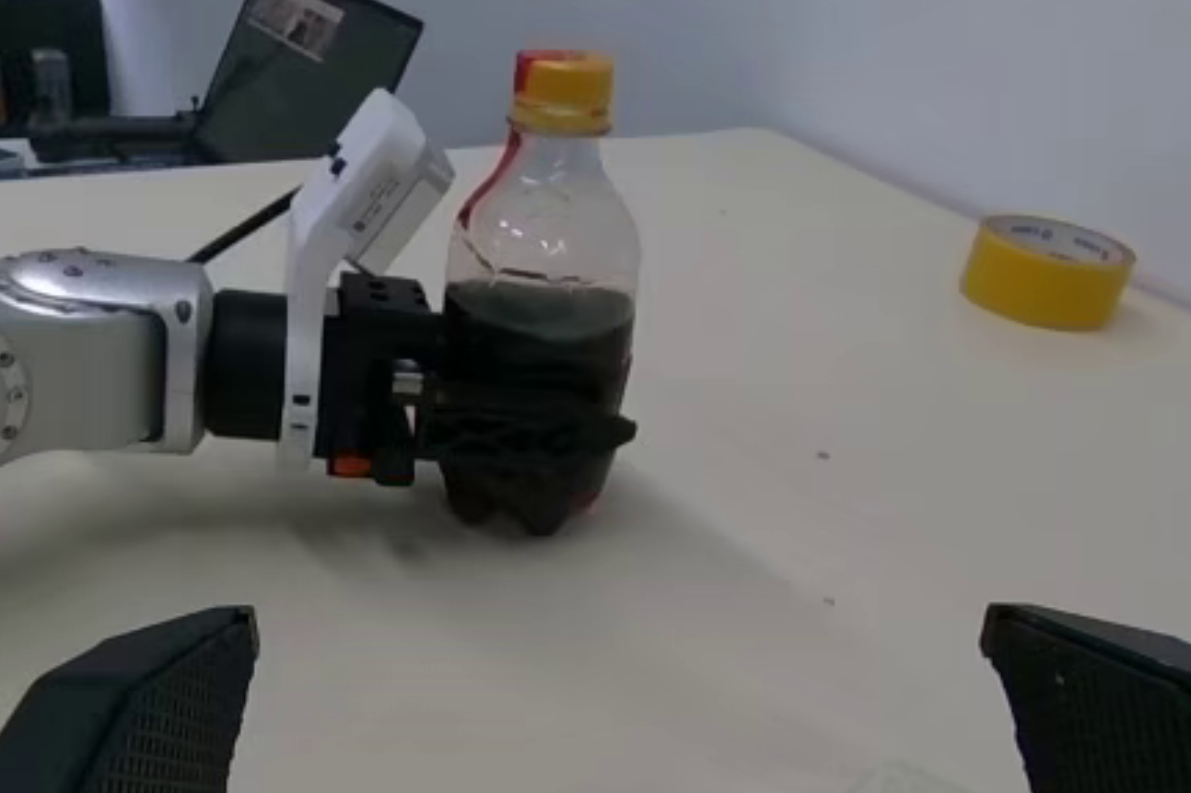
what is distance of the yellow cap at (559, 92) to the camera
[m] 0.327 metres
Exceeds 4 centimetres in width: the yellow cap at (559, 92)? no
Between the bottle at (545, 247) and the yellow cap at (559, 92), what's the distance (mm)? 46 millimetres
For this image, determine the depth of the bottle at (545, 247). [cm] 34.3 centimetres
